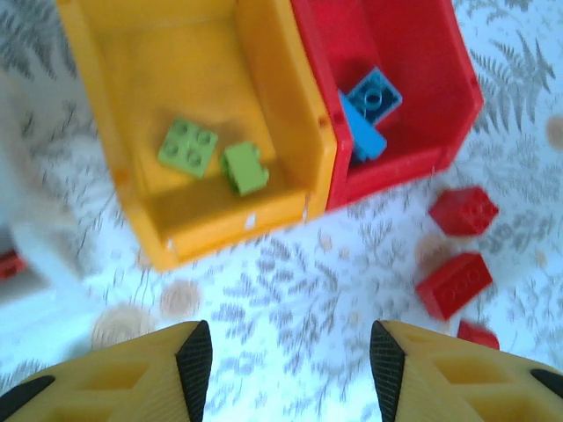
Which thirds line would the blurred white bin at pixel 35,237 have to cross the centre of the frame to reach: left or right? right
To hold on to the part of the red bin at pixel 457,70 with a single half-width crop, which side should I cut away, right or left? left
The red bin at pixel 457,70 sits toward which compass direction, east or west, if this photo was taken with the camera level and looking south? west
